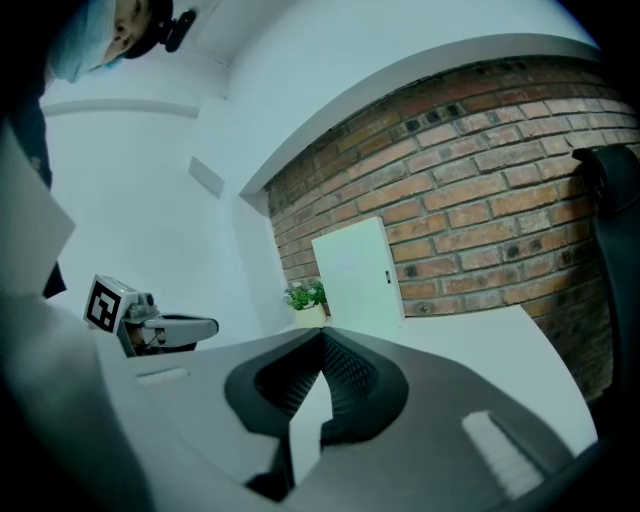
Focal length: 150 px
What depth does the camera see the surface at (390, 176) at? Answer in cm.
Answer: 39.8 centimetres from the camera.
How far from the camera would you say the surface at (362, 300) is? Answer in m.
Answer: The camera is 0.443 metres from the surface at (362, 300).
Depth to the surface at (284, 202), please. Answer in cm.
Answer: Roughly 69.2 centimetres from the viewpoint.
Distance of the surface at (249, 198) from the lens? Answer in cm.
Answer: Somewhere near 71.7 centimetres.
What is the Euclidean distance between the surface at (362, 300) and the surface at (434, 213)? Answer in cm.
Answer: Estimated: 32.3 centimetres.
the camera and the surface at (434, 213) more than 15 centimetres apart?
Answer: yes
